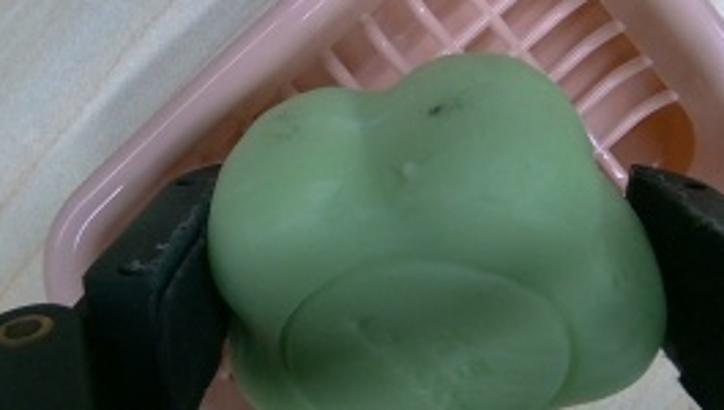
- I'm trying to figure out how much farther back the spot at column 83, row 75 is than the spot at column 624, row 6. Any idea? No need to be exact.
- Depth difference is 26 mm.
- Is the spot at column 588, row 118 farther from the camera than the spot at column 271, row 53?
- Yes.
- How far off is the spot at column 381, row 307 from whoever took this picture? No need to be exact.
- That's 70 mm.
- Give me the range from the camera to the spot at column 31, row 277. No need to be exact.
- 138 mm from the camera.
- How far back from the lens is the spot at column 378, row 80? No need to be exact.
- Looks like 128 mm.
